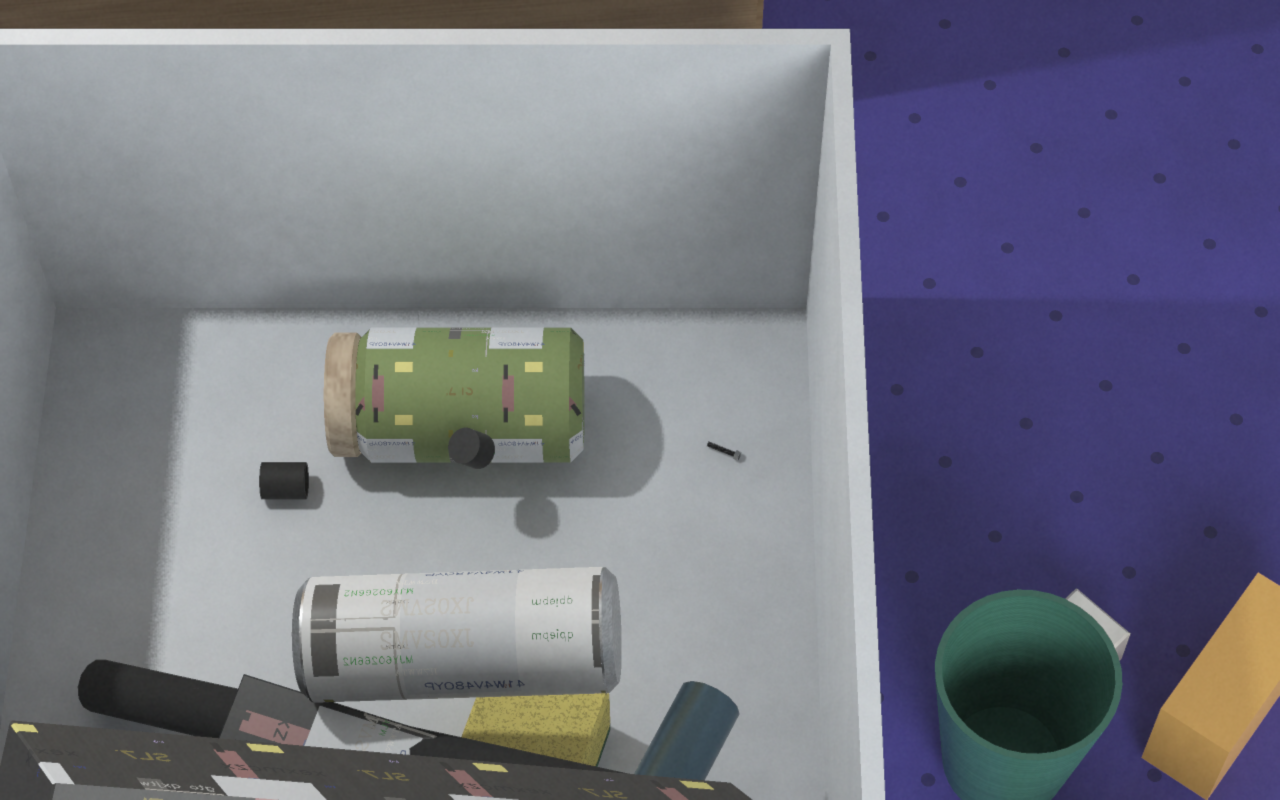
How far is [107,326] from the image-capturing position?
4.522ft

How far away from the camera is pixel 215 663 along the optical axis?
128.3 cm

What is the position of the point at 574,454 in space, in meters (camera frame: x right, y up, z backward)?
(-0.032, -0.026, -1.308)

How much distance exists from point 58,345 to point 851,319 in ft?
1.497

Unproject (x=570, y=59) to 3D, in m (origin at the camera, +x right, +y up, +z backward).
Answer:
(-0.031, 0.151, -1.205)

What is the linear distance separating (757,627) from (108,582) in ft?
1.025

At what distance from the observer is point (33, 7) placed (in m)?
1.309

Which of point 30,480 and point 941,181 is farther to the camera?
point 941,181

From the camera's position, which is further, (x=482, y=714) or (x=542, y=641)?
(x=482, y=714)

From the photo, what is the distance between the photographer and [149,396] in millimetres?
1357

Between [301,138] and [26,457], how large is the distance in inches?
8.46

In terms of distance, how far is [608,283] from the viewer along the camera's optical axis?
136.3 cm

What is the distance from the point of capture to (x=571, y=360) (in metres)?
1.292

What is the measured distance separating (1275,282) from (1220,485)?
0.126m

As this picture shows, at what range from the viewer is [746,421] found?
134.9 centimetres

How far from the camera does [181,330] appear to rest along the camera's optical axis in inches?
54.21

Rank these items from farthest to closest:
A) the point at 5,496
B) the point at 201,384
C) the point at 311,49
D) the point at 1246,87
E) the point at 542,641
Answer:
the point at 1246,87 → the point at 201,384 → the point at 5,496 → the point at 311,49 → the point at 542,641
